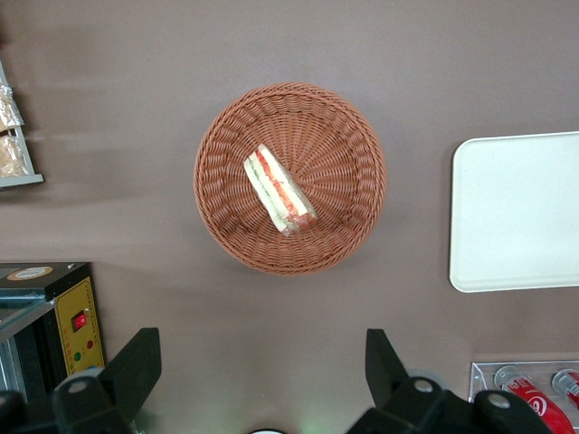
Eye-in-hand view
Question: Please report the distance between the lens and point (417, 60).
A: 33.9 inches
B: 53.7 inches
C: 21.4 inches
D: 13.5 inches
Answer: C

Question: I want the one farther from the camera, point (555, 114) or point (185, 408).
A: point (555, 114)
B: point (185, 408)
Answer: B

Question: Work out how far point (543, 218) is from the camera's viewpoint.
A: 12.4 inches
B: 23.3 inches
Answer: B

